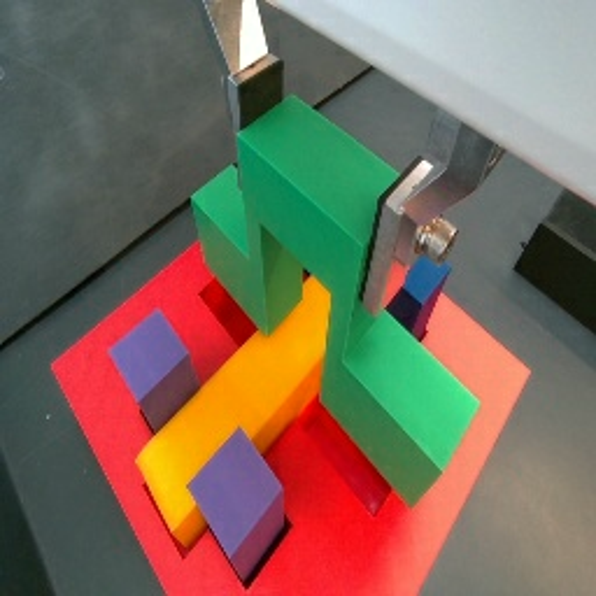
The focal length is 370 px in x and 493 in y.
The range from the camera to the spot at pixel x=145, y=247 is 14.3 inches.
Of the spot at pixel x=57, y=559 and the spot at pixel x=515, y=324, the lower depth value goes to the spot at pixel x=57, y=559.
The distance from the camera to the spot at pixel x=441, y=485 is 8.3 inches.
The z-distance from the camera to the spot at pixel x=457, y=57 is 2.5 inches.
